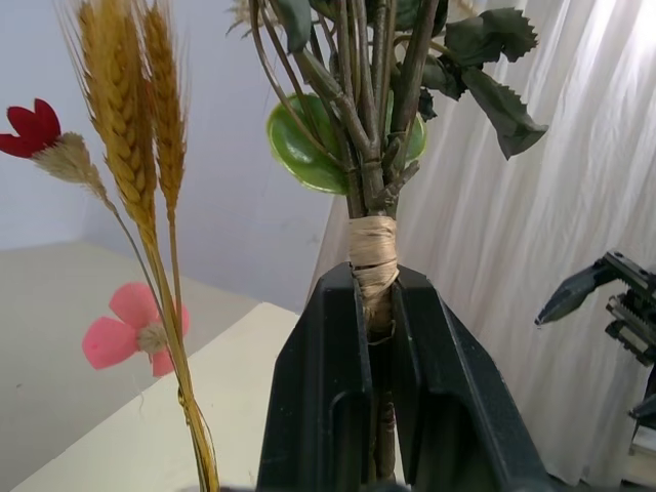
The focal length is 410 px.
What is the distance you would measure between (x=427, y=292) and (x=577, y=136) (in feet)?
4.158

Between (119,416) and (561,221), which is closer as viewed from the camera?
(119,416)

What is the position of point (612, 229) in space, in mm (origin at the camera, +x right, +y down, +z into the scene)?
(808, -54, 1133)

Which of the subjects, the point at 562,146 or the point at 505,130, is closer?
the point at 505,130

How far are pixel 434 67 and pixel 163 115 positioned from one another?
0.321ft

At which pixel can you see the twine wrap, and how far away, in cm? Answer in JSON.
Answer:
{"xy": [374, 247], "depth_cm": 9.0}

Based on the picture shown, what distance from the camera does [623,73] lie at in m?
1.057

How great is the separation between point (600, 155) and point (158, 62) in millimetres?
1272

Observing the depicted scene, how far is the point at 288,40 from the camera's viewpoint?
93mm

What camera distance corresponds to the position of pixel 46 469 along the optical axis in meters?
0.291

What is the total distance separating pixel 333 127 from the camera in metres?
0.098

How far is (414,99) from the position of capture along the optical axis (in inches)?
3.83

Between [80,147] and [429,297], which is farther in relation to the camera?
[80,147]

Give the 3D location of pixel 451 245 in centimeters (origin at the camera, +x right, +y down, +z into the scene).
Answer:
(37.9, -0.8, 124.4)

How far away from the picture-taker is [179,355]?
0.578ft

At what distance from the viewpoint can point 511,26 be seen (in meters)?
0.111

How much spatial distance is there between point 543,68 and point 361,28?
4.091 feet

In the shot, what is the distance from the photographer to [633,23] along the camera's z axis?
1034 mm
